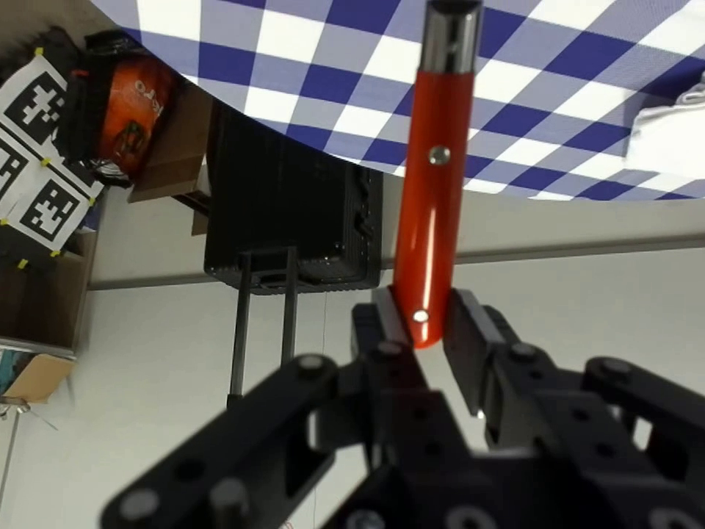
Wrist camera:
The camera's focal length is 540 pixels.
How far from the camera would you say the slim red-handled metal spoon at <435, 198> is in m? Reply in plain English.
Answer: I'd estimate 0.149 metres.
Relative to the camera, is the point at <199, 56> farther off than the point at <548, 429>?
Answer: Yes
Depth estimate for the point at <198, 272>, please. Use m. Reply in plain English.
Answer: Depth: 1.727 metres.
